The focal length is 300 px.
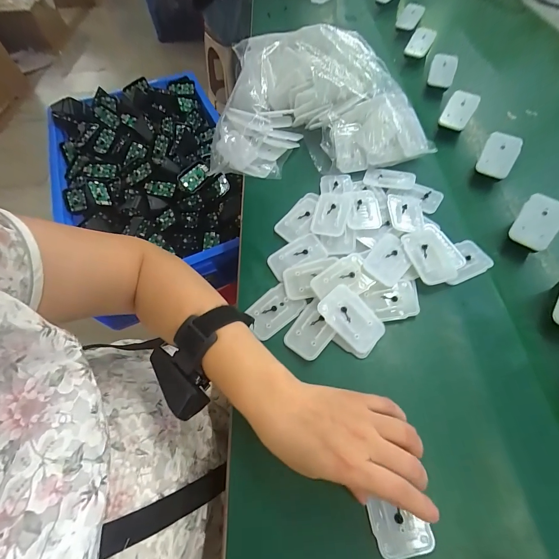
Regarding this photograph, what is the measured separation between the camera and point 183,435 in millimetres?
322

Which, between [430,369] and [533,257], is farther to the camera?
[533,257]

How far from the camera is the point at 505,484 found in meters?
0.254

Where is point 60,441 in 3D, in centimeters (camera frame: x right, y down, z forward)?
(-14.0, 10.4, 19.0)

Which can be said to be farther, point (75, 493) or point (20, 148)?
point (20, 148)

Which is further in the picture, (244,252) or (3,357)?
(244,252)

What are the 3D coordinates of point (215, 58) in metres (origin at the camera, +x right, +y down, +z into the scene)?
(-0.269, -0.927, 1.243)

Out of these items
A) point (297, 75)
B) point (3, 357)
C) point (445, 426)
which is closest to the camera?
point (3, 357)

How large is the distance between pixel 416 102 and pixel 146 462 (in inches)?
27.60

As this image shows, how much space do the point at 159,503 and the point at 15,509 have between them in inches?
5.18

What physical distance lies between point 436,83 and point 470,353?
477mm

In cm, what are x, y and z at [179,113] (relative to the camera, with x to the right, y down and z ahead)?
(-24.2, -40.2, 71.9)

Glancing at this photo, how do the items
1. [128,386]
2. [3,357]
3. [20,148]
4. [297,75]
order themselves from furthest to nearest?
[20,148] > [297,75] > [128,386] > [3,357]

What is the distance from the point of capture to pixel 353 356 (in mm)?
308

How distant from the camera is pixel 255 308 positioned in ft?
1.111

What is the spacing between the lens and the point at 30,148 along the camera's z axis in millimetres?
1486

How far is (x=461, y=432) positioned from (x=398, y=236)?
0.211 meters

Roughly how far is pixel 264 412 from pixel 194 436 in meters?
0.158

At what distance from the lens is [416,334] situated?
31.5cm

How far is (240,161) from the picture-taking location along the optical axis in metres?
0.450

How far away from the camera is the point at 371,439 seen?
0.723ft

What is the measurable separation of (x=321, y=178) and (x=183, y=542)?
0.448 metres

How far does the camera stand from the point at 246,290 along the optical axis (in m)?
0.358
